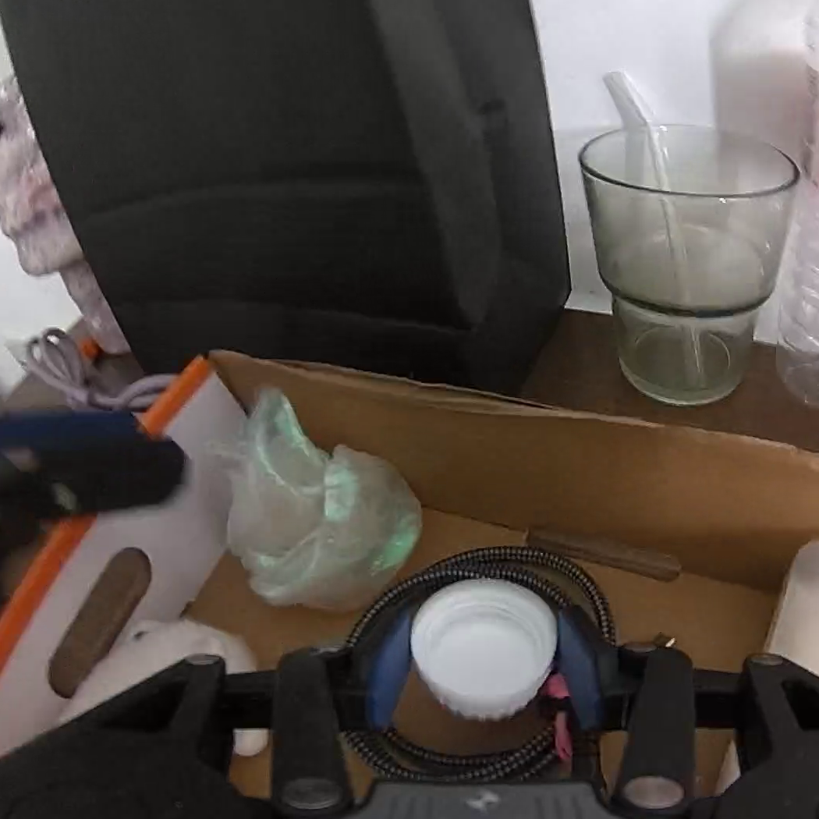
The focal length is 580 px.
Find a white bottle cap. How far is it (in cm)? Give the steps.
Position in the image: (482, 653)
Endpoints: (475, 721), (490, 579)
Apparent size = sqrt((490 - 475)^2 + (721 - 579)^2) = 143 px
True size: about 3.4 cm
Distance from the camera = focal length * true size / apparent size = 580 * 3.4 / 143 = 13.8 cm
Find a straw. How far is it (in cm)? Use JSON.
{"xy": [657, 156], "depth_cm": 20.6}
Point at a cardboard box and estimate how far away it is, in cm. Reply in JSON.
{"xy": [717, 484], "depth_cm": 15.1}
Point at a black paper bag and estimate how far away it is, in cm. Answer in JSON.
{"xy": [296, 141], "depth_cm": 16.0}
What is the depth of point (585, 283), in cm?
28.7
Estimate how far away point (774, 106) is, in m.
0.172
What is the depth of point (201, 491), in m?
0.216
